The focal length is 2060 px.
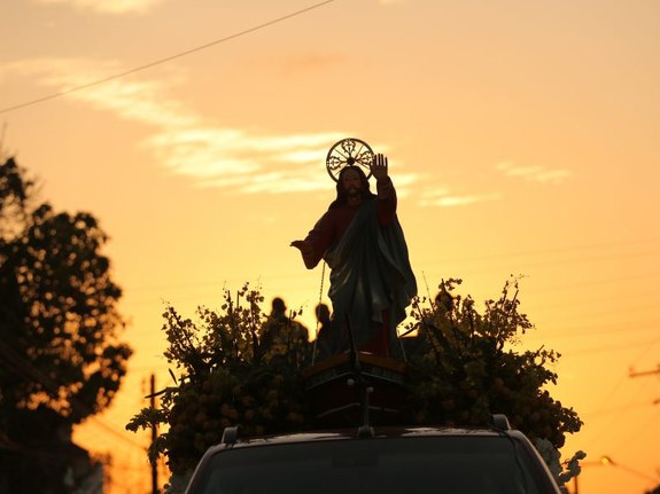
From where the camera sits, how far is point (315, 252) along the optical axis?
1545cm

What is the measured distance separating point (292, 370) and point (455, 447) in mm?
3316

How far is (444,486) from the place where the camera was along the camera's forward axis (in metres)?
8.57

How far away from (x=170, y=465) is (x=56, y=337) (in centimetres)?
4503

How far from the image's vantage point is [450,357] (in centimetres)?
1199

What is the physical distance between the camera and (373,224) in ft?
50.5

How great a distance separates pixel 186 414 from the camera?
11.9 metres

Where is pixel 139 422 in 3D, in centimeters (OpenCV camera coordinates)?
(-113, 104, 1221)

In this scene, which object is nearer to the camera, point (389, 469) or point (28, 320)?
point (389, 469)

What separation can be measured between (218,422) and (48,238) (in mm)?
45392

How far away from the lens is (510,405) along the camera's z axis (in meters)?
11.9

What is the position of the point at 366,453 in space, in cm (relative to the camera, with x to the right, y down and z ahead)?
(16, 88, 877)

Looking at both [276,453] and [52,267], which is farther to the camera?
[52,267]

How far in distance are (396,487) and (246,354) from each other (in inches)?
149

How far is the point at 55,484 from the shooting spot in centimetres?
6017

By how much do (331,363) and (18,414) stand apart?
45363 millimetres

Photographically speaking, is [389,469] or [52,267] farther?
[52,267]

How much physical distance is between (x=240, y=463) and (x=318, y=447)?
351 mm

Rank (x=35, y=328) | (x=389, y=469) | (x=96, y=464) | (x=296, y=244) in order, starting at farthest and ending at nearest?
(x=96, y=464) → (x=35, y=328) → (x=296, y=244) → (x=389, y=469)

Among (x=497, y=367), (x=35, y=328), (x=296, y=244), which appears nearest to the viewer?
(x=497, y=367)

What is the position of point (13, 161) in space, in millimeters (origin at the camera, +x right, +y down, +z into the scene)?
(-8572, -2329, 55867)

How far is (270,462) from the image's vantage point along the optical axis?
8.85 m

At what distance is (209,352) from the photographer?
12.4 meters
